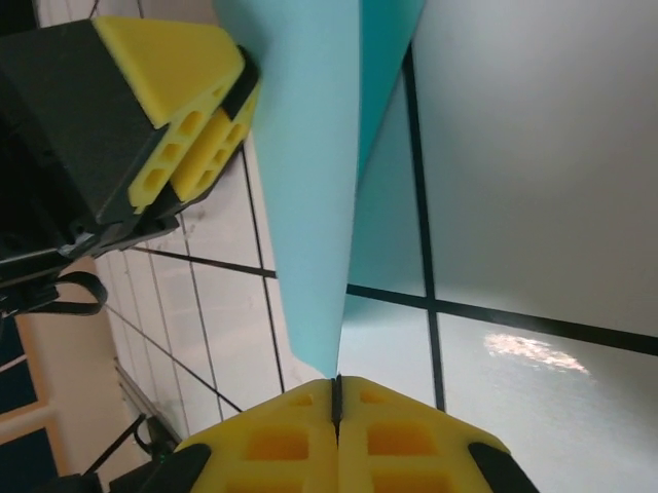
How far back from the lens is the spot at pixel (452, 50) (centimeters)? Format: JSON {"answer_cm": 9.9}
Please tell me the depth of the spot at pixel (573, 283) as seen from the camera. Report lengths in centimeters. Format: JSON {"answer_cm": 8.9}
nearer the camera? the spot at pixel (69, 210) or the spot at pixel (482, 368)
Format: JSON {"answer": "spot at pixel (482, 368)"}
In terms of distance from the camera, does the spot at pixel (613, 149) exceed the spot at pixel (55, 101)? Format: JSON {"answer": false}
